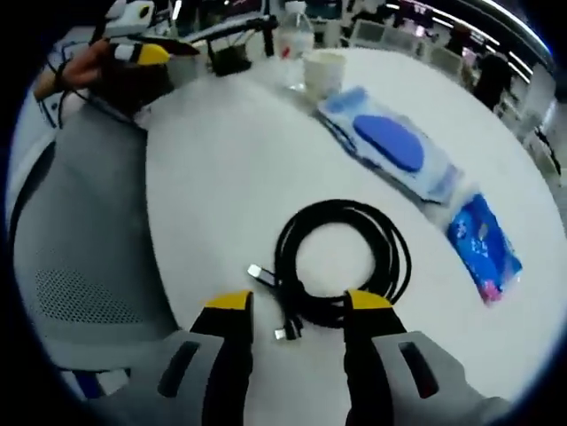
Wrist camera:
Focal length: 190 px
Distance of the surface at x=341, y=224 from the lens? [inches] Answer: Approximately 6.3 inches.
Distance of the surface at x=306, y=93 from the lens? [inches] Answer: Approximately 9.9 inches.
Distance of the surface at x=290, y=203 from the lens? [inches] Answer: Approximately 6.8 inches.
